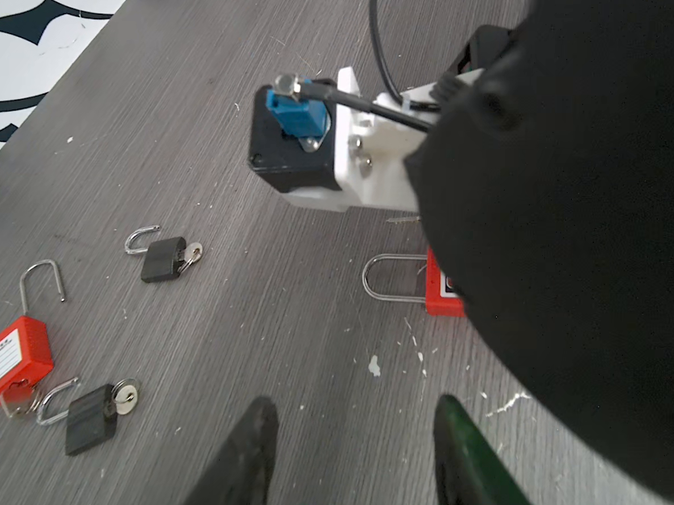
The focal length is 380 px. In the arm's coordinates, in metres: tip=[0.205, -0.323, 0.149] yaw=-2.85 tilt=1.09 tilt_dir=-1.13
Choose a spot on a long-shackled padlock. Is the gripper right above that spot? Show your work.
Long-shackled padlock: pixel (16, 357)
Going straight down, the gripper lands at: (418, 454)
Offset right in the picture ≈ -0.284 m
Offset up in the picture ≈ 0.062 m
Picture right, in the arm's axes = (cos(yaw), sin(yaw)) = (cos(-2.85), sin(-2.85)) = (-0.958, -0.287)
Picture up, in the arm's axes = (-sin(yaw), cos(yaw)) = (0.287, -0.958)
Move = offset right × picture right + offset up × picture up = -0.284 × (-0.958, -0.287) + 0.062 × (0.287, -0.958) = (0.290, 0.022) m
New position = tip + move = (0.205, -0.323) + (0.290, 0.022) = (0.495, -0.301) m
Length of the move = √(0.290² + 0.022²) = 0.291 m
Lined up (within 0.02 m)? 0.291 ≥ 0.02, so no
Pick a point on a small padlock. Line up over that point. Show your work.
Small padlock: pixel (168, 256)
Going straight down, the gripper lands at: (418, 454)
Offset right in the picture ≈ -0.181 m
Offset up in the picture ≈ 0.128 m
Picture right, in the arm's axes = (cos(yaw), sin(yaw)) = (cos(-2.85), sin(-2.85)) = (-0.958, -0.287)
Picture up, in the arm's axes = (-sin(yaw), cos(yaw)) = (0.287, -0.958)
Move = offset right × picture right + offset up × picture up = -0.181 × (-0.958, -0.287) + 0.128 × (0.287, -0.958) = (0.210, -0.071) m
New position = tip + move = (0.205, -0.323) + (0.210, -0.071) = (0.415, -0.394) m
Length of the move = √(0.210² + (-0.071)²) = 0.222 m
Lined up to begin with (within 0.02 m)? 0.222 ≥ 0.02, so no
